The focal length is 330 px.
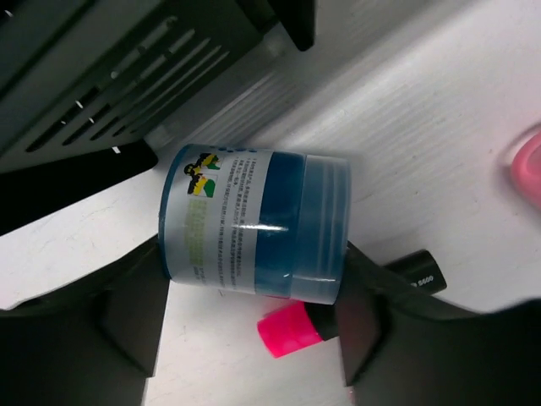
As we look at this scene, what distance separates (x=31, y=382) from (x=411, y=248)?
0.170 meters

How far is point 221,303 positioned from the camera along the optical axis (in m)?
0.206

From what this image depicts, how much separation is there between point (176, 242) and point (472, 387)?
9.9 centimetres

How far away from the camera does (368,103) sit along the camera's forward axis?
0.159m

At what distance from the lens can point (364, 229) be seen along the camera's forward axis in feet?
0.586

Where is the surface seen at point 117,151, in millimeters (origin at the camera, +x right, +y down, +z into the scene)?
(-68, -25, 153)

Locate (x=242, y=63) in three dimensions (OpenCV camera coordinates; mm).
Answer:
(-11, -69, 161)

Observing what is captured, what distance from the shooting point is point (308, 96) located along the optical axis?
16.2 cm

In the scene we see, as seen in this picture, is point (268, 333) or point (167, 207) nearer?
point (167, 207)

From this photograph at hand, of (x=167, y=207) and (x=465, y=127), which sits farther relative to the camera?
(x=465, y=127)

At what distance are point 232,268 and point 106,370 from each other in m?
0.052

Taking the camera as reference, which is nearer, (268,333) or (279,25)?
(279,25)

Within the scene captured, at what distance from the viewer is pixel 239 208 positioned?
0.119 metres

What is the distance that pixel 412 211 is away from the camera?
0.172 metres

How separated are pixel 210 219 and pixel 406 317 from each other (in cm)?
7.5

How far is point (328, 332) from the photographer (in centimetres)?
18.4

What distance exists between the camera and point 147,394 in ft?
0.783
